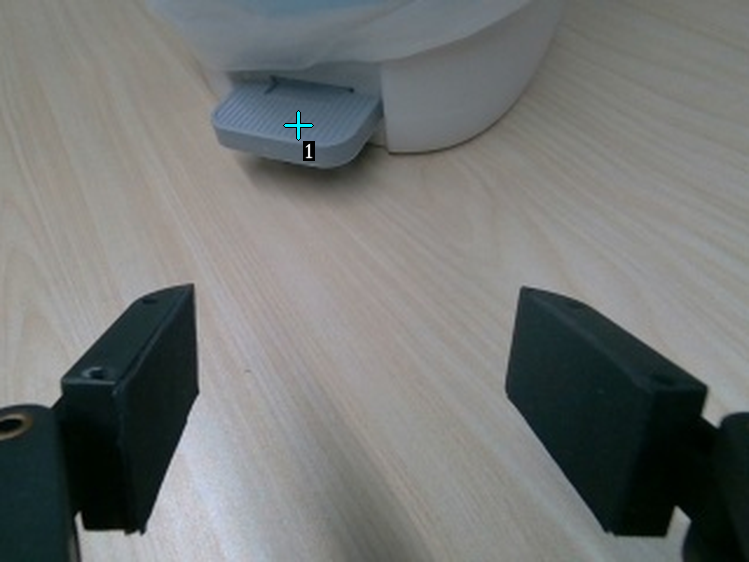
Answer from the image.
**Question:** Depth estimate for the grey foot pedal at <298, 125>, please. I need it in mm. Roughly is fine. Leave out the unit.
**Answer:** 201

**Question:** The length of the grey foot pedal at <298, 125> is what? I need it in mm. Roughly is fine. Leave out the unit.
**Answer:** 67

